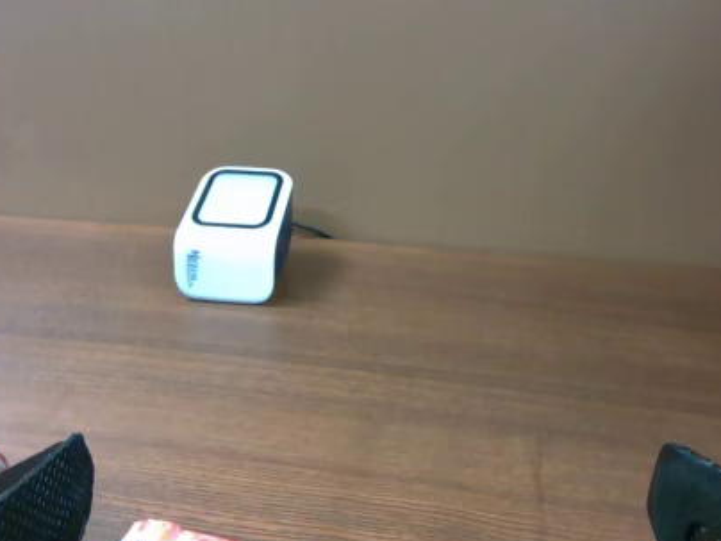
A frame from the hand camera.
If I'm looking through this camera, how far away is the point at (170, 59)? 22.6 in
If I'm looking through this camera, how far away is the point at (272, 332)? 18.7 in
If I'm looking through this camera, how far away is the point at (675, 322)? 19.9 in
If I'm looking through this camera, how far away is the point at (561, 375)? 17.0 in
